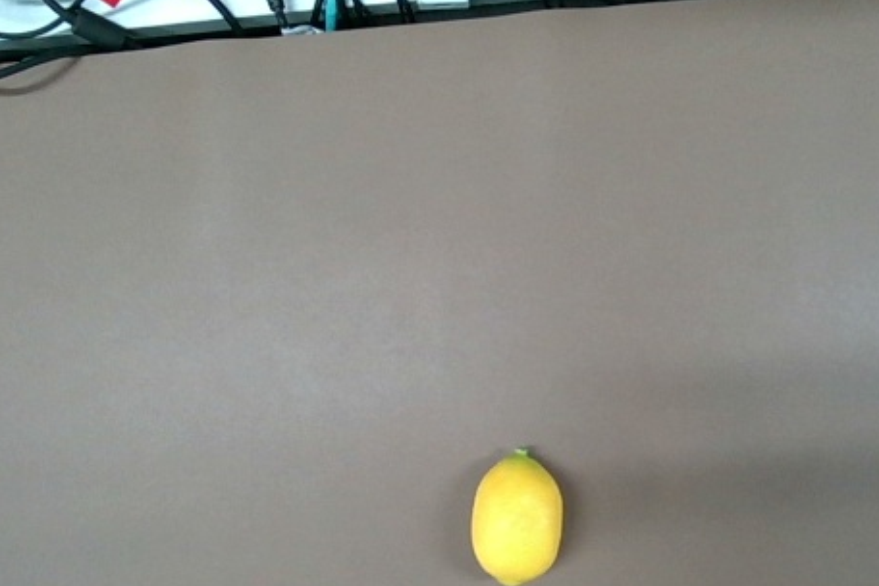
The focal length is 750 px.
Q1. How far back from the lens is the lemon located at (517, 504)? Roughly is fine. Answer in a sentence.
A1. The distance from the camera to the lemon located at (517, 504) is 19 in.

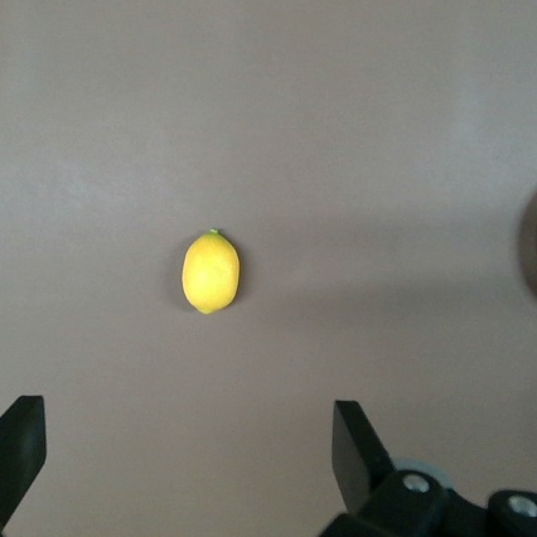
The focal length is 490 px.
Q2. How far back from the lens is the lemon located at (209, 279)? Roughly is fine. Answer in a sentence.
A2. The distance from the camera to the lemon located at (209, 279) is 20 in.

